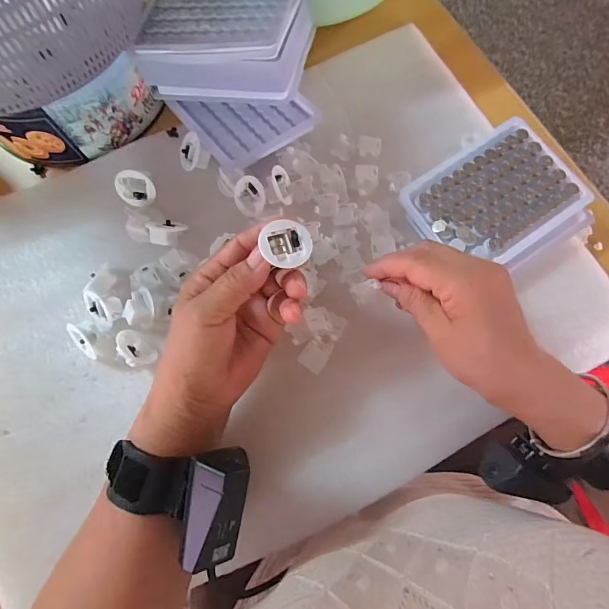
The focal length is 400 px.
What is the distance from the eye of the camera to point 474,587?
19.9cm

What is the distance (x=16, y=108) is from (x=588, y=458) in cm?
44.2

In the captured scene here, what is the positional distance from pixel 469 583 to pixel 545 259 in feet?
0.812

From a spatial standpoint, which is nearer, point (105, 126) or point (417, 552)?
point (417, 552)

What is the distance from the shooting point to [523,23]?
1.296 meters

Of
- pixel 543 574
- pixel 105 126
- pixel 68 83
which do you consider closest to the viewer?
pixel 543 574

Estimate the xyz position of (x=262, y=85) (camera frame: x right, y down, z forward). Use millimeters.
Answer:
(-33, -179, 331)

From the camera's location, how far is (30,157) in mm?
385

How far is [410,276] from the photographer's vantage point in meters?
0.246

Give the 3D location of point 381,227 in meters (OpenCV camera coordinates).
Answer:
(0.068, -0.066, 0.338)

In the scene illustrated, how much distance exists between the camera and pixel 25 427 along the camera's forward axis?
30.9 cm

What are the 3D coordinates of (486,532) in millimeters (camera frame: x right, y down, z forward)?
(112, 140, 233)

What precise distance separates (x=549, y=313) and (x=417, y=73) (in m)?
0.259

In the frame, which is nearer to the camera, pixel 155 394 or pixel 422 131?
pixel 155 394

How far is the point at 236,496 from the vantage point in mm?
236

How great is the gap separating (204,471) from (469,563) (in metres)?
0.159

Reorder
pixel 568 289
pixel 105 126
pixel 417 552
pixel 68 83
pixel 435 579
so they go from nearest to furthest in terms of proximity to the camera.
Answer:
pixel 435 579 → pixel 417 552 → pixel 68 83 → pixel 568 289 → pixel 105 126

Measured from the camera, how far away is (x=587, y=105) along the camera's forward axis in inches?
47.70

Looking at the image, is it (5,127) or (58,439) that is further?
(5,127)

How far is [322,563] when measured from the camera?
25.2 centimetres

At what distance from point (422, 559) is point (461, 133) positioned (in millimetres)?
347

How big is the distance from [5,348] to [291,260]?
0.807 feet

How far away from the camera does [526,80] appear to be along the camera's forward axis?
1.239 metres
